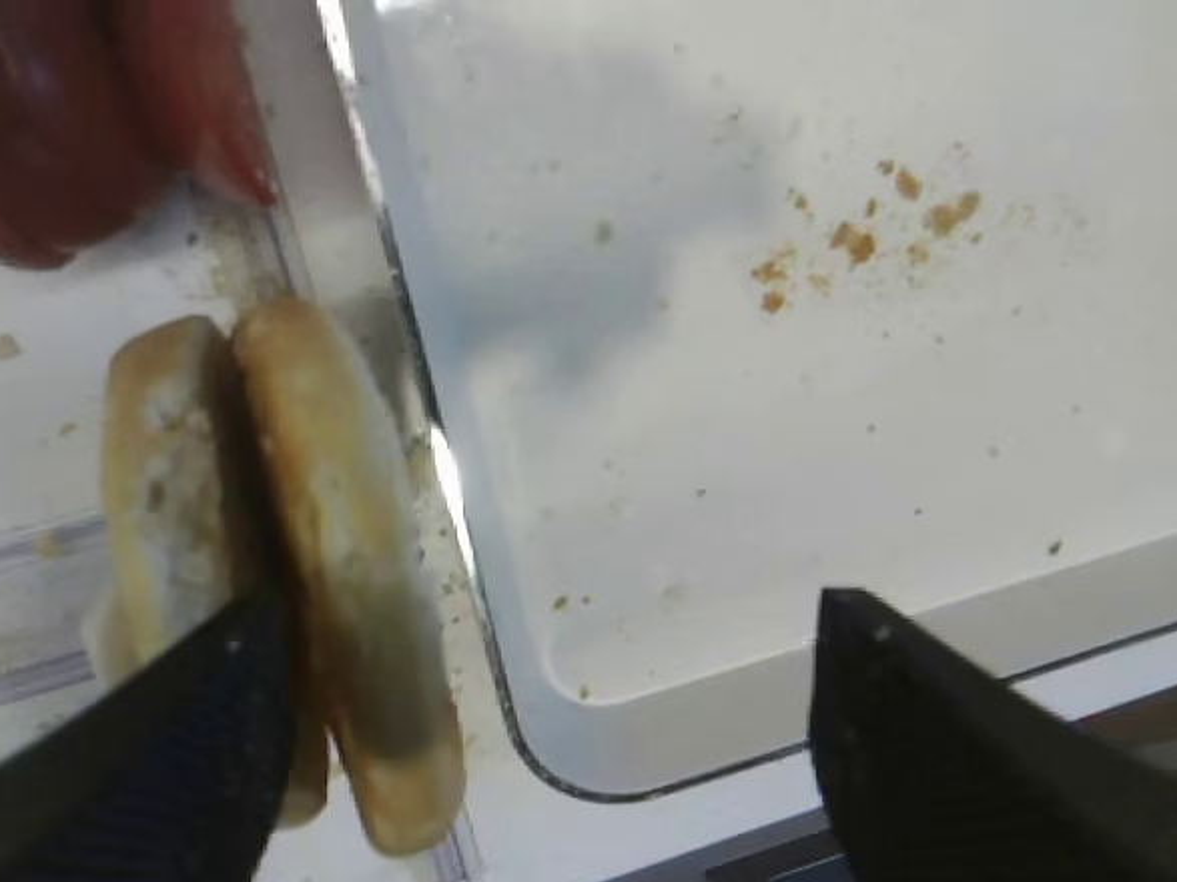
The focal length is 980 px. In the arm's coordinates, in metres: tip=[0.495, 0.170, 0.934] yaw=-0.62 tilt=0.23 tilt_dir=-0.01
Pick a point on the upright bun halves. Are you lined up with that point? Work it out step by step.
Upright bun halves: at (335, 564)
Going straight down, the gripper lands at: (459, 451)
Offset right in the image ≈ -0.026 m
Offset up in the image ≈ 0.011 m, after correcting for the viewing angle (in raw pixels, the point is below the landing spot)
Image right, in the arm's axes = (cos(yaw), sin(yaw)) = (cos(-0.62), sin(-0.62)) = (0.814, -0.581)
Image up, in the arm's axes = (-sin(yaw), cos(yaw)) = (0.581, 0.814)
Move = offset right · image right + offset up · image up = -0.026 · (0.814, -0.581) + 0.011 · (0.581, 0.814) = (-0.015, 0.024) m
New position = tip + move = (0.495, 0.170) + (-0.015, 0.024) = (0.480, 0.194) m
Length of the move = √((-0.015)² + 0.024²) = 0.028 m
Lined up (within 0.02 m)? 0.028 ≥ 0.02, so no
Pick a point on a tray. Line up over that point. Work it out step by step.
Tray: at (706, 724)
Going straight down, the gripper lands at: (459, 451)
Offset right in the image ≈ 0.057 m
Offset up in the image ≈ -0.069 m
Image right, in the arm's axes = (cos(yaw), sin(yaw)) = (cos(-0.62), sin(-0.62)) = (0.814, -0.581)
Image up, in the arm's axes = (-sin(yaw), cos(yaw)) = (0.581, 0.814)
Move = offset right · image right + offset up · image up = 0.057 · (0.814, -0.581) + (-0.069) · (0.581, 0.814) = (0.006, -0.089) m
New position = tip + move = (0.495, 0.170) + (0.006, -0.089) = (0.501, 0.081) m
Length of the move = √(0.006² + (-0.089)²) = 0.089 m
Already lined up (within 0.02 m)? 0.089 ≥ 0.02, so no
